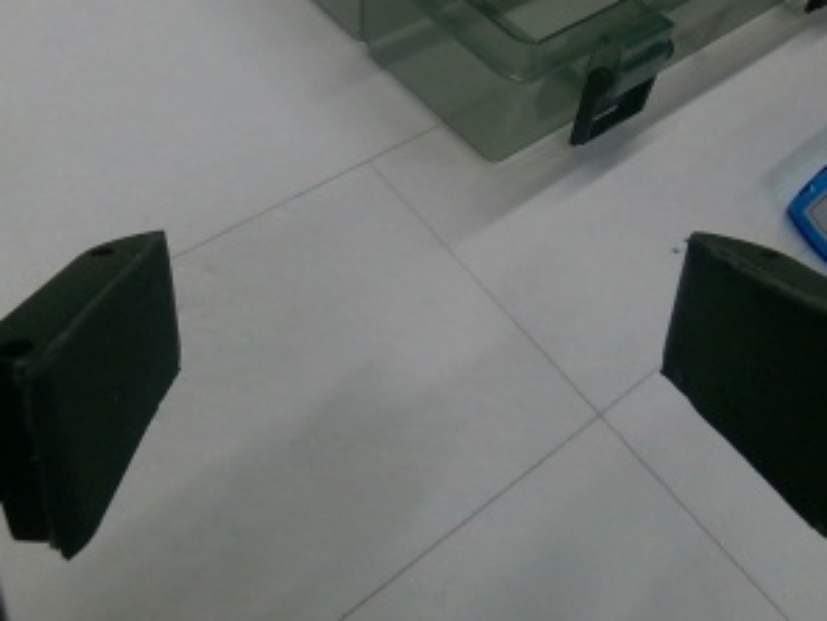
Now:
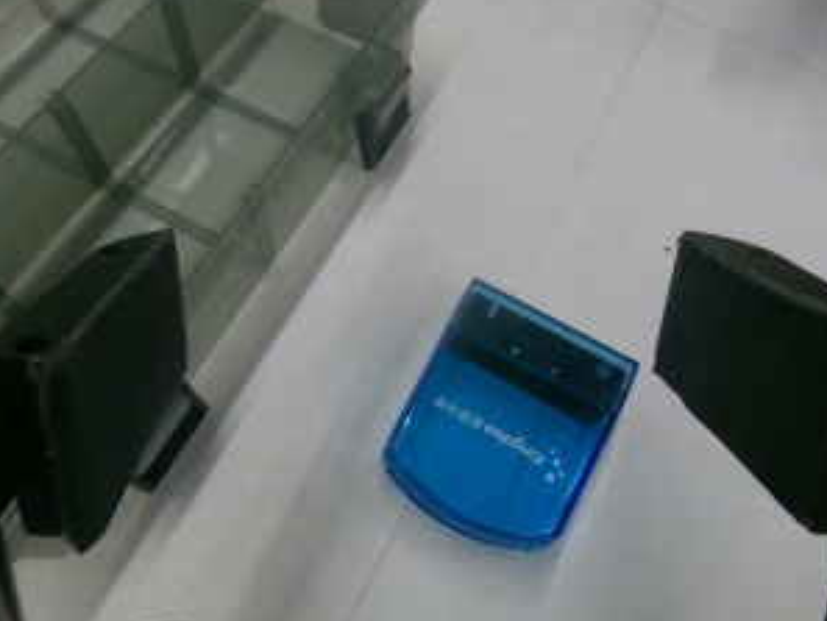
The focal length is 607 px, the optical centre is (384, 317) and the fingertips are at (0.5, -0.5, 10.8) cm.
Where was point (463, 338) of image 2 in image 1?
out of view
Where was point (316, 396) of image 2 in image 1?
[728, 146]
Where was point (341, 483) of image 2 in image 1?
[741, 212]
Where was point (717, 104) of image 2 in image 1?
out of view
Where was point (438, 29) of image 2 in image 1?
out of view
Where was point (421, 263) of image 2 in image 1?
out of view
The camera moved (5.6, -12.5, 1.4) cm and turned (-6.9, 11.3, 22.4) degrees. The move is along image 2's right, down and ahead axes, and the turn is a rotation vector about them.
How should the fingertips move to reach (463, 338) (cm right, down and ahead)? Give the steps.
Match in image 1: out of view, so can't triangulate
Depth by eye ≈ 16.1 cm
Right of the camera = (x − centre x) × depth ÷ focal length = (463 − 384) × 16.1 ÷ 607 = 2.1 cm
Down from the camera = (y − centre y) × depth ÷ focal length = (338 − 317) × 16.1 ÷ 607 = 0.6 cm
From the fingertips = (right, down, depth) − fingertips = (2.1, 0.6, 16.1) − (0.5, -0.5, 10.8) = (1.6, 1.1, 5.3) cm
Between the fingers? no
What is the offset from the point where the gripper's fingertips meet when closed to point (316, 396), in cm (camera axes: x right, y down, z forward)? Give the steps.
Match in image 1: (728, 146)
Lens distortion: small
Corrected for the turn = (728, 146) rotated by (6.9, -11.3, -22.4) degrees = (500, -13)
Disparity in y = -13 − 396 = -409 px
Pixels from centre = -13 − 317 = -330 px
Depth = (focal length × move down − pixels from centre × move ahead) ÷ disparity = (607 × (-12.5) − (-330) × 1.4) ÷ (-409) = (-7587.5 − (-462)) ÷ (-409) = -7125.5 ÷ (-409) = 17.4 cm
Right of the camera = (x − centre x) × depth ÷ focal length = (316 − 384) × 17.4 ÷ 607 = -1.9 cm
Down from the camera = (y − centre y) × depth ÷ focal length = (396 − 317) × 17.4 ÷ 607 = 2.3 cm
From the fingertips = (right, down, depth) − fingertips = (-1.9, 2.3, 17.4) − (0.5, -0.5, 10.8) = (-2.4, 2.8, 6.6) cm
Between the fingers? no
